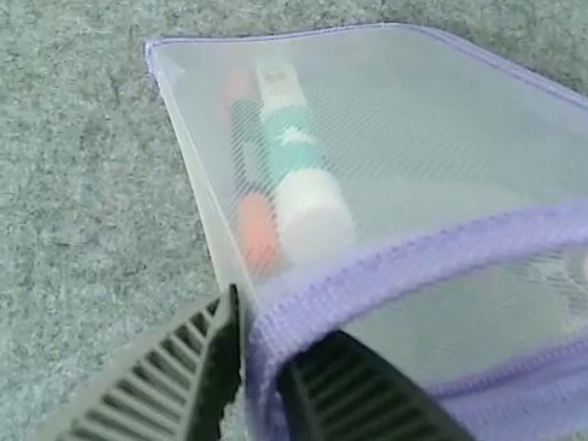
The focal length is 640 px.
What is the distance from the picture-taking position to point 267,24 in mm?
297

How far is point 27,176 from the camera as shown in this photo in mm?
278

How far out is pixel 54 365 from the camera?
270 mm

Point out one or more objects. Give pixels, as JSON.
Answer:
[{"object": "red pen", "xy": [245, 204]}, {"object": "green-and-white stick", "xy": [298, 169]}]

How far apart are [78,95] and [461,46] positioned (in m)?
0.179

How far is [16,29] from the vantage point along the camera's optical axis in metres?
0.285

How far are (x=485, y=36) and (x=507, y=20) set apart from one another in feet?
0.048

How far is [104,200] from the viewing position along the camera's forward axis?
28.0 cm

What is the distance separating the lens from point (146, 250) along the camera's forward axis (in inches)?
11.00

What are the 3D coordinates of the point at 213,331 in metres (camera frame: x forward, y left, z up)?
(0.116, 0.015, -0.020)

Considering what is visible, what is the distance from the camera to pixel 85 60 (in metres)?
0.286

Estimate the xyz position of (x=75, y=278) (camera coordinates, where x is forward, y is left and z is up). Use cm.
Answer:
(27.5, 9.3, -2.5)

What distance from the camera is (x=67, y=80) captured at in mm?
284

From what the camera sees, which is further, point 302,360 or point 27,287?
point 27,287

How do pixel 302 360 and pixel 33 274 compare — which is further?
pixel 33 274

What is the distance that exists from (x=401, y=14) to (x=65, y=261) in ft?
0.628
